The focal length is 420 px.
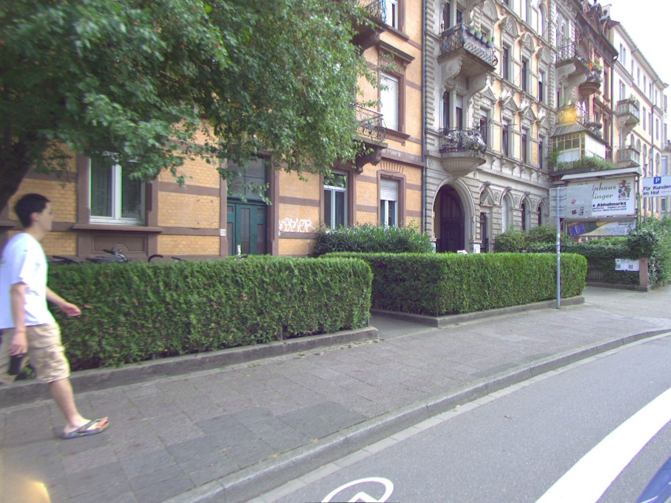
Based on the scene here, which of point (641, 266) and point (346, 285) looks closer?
point (346, 285)

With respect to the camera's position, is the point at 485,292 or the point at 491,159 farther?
the point at 491,159

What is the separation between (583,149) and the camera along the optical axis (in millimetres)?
22823

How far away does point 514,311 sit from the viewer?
904 centimetres

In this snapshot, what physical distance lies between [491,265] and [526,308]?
1881mm

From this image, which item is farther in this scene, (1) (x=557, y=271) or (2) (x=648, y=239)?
(2) (x=648, y=239)

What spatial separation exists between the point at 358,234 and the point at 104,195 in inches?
256

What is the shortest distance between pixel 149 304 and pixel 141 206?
5.68 metres

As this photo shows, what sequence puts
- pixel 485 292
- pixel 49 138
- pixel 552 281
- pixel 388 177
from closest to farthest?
pixel 49 138 < pixel 485 292 < pixel 552 281 < pixel 388 177

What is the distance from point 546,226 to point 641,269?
5994mm

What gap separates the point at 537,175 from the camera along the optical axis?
899 inches

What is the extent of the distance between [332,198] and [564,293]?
709 cm

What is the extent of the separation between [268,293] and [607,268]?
52.5ft

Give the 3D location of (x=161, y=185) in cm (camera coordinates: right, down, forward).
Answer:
(-390, -143, 950)

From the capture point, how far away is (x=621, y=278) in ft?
52.3

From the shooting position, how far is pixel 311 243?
1232cm

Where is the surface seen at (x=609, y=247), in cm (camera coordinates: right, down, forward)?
(1089, -15, 1612)

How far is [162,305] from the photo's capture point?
4590 mm

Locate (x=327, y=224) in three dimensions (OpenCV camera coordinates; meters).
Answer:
(-0.25, -0.81, 13.04)

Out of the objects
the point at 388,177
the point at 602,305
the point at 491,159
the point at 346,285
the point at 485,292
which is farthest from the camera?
the point at 491,159

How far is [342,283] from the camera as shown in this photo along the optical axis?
6091 millimetres

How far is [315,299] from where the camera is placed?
5.85m

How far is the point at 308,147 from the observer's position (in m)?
5.57
